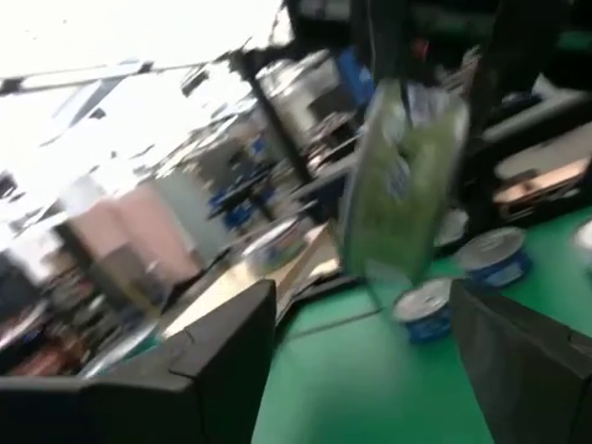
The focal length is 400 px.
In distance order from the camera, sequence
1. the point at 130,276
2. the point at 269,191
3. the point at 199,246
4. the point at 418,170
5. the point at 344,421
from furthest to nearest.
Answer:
the point at 199,246 → the point at 269,191 → the point at 130,276 → the point at 344,421 → the point at 418,170

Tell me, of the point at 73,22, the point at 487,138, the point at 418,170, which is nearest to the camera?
the point at 418,170

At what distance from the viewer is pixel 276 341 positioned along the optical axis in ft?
2.190

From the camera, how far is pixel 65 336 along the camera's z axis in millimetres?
2979

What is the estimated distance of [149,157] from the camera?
512.4cm

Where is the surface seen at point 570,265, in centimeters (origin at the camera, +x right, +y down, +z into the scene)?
(29.0, 4.6, 39.7)

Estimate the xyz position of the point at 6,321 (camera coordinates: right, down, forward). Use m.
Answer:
(-1.886, 0.652, 2.745)

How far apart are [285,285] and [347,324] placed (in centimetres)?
19.4

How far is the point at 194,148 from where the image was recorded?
5.243 m

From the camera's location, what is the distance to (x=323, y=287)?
716 mm

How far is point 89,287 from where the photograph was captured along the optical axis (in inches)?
172.23

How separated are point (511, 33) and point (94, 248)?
16.594ft

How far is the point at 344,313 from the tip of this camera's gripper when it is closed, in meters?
0.519

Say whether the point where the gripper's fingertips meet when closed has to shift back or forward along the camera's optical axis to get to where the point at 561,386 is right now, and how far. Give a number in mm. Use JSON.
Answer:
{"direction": "back", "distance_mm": 49}

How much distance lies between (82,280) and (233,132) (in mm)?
2473

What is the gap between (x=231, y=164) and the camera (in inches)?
182.41

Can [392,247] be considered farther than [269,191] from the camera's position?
No

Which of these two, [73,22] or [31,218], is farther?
[31,218]

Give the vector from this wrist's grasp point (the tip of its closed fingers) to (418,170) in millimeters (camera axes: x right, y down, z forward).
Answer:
(22, -37, 21)

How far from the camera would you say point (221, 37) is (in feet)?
13.716

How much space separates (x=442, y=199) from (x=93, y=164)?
5323 millimetres

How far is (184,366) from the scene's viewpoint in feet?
0.204

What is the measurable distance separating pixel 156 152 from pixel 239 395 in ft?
17.771

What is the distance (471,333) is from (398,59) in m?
0.142

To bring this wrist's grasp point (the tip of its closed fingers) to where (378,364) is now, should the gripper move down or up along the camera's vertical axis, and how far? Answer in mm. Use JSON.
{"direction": "down", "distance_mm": 143}

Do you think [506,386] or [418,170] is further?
[418,170]

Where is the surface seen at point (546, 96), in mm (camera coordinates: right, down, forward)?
(527, -263, 794)
